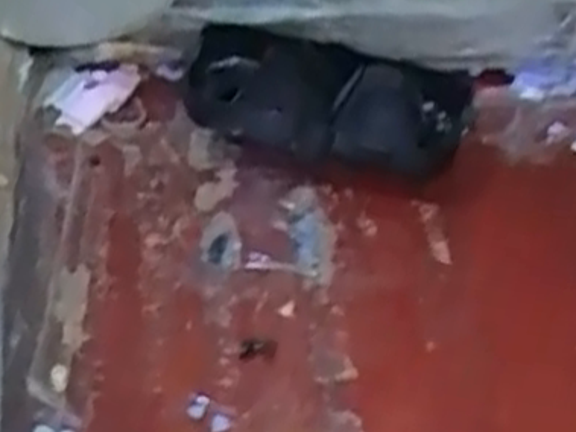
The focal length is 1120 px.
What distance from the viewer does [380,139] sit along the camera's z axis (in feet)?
1.520

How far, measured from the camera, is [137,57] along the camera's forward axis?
0.472 metres

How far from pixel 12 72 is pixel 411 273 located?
18.1 cm

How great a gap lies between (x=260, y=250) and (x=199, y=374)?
2.53 inches

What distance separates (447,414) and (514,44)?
19.7cm

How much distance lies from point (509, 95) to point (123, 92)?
16.8 centimetres

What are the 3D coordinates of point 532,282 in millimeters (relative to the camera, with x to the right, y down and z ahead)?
(88, 24, 402)

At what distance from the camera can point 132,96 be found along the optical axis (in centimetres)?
47.1

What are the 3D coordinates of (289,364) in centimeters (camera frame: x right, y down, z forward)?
(0.1, 4.9, 37.1)

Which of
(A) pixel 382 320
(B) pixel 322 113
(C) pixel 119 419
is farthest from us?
(B) pixel 322 113

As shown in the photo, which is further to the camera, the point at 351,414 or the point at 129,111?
the point at 129,111

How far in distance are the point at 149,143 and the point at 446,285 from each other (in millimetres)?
133

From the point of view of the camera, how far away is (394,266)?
40.8 cm

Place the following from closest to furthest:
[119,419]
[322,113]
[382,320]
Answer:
1. [119,419]
2. [382,320]
3. [322,113]

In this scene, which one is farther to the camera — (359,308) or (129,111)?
(129,111)

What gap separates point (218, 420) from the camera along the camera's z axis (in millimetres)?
351

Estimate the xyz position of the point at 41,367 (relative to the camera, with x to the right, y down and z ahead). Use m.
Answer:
(-0.080, 0.049, 0.361)

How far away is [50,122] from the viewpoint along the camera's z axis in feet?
1.484

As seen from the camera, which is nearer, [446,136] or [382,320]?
[382,320]

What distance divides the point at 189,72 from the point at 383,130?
8.3 centimetres

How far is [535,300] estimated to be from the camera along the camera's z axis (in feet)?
1.295

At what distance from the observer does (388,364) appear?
375mm

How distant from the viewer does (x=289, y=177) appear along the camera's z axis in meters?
0.443
